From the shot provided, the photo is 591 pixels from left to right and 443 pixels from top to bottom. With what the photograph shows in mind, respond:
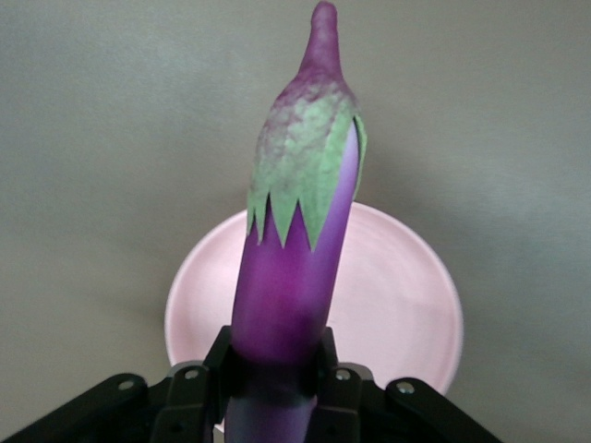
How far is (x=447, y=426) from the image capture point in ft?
0.302

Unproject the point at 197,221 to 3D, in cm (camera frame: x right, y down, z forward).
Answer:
(-7.2, -0.3, 25.5)

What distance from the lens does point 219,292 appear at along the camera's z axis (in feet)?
0.843

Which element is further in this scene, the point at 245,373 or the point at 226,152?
the point at 226,152

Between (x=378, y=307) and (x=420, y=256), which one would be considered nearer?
(x=420, y=256)

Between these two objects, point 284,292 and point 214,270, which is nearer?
point 284,292

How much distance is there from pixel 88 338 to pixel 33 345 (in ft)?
0.152

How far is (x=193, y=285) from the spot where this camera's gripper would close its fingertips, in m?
0.108

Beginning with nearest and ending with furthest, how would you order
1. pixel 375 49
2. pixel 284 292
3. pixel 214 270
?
1. pixel 284 292
2. pixel 375 49
3. pixel 214 270

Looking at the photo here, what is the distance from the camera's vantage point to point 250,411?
0.128 metres

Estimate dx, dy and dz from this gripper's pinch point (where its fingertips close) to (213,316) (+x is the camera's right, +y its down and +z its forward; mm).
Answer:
(-51, 4, 97)

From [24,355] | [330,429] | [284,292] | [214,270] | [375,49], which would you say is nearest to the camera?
[330,429]

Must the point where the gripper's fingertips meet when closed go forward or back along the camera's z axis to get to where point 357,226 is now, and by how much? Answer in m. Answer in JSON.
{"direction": "forward", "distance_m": 0.074}

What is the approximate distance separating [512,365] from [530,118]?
181 mm

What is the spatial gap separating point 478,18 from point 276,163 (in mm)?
196

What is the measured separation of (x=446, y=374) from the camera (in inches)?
9.59

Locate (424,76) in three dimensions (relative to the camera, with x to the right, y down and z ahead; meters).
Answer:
(0.080, -0.095, 0.227)

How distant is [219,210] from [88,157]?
0.323 feet

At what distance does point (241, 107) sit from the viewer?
0.236 m

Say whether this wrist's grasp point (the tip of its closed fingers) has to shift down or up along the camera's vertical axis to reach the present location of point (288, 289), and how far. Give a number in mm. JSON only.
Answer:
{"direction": "up", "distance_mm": 42}

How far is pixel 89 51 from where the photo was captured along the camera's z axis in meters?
0.231

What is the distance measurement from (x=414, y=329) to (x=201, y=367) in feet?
0.582

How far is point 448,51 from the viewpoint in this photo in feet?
0.732

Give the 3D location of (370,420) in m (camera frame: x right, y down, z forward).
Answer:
(0.022, 0.058, 0.106)

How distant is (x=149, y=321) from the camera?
0.276 m

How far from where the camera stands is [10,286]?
273 mm

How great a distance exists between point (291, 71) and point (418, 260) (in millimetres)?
148
